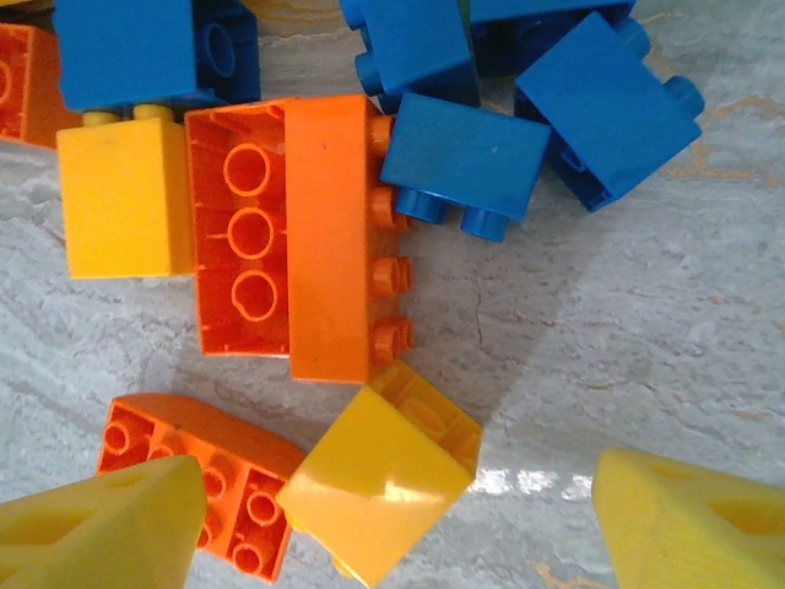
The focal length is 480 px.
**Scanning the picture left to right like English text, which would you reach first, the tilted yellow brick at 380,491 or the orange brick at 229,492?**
the orange brick

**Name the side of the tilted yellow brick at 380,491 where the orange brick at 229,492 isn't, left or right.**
right

